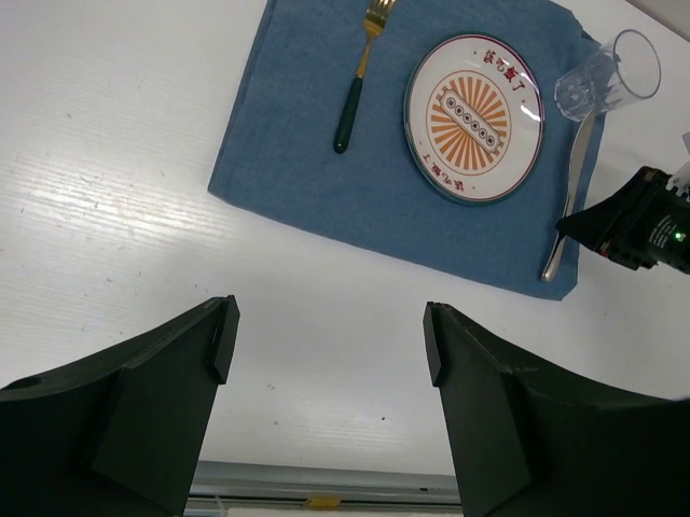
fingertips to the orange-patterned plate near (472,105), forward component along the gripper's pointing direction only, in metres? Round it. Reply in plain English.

The gripper's remaining advance to be level with the orange-patterned plate near (472,105) is 0.39 metres.

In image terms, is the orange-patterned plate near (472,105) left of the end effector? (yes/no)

no

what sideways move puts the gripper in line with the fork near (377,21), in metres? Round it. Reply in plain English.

The left-right offset of the fork near (377,21) with respect to the end effector is 0.04 metres right.

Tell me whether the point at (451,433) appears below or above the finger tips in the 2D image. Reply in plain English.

The point at (451,433) appears below the finger tips in the 2D image.

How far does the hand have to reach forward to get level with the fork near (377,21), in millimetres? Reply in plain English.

The axial distance from the jaws to the fork near (377,21) is 412 millimetres.

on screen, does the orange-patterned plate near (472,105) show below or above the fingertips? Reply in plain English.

In the image, the orange-patterned plate near (472,105) is above the fingertips.

